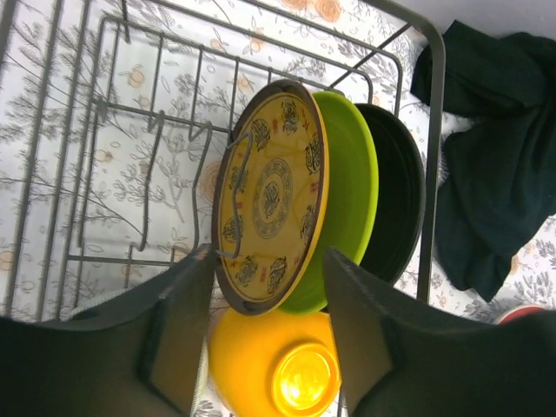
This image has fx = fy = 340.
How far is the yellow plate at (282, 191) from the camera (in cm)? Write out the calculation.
Real size ≈ 14.0 cm
Edge pixels: (254, 314), (287, 81)
Apparent size = √((287 - 254)² + (314 - 81)²) = 235 px
Distance = focal length · real size / apparent size = 340 · 14.0 / 235 = 20.3 cm
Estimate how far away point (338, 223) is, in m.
0.192
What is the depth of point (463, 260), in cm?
39.3
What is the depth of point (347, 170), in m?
0.192
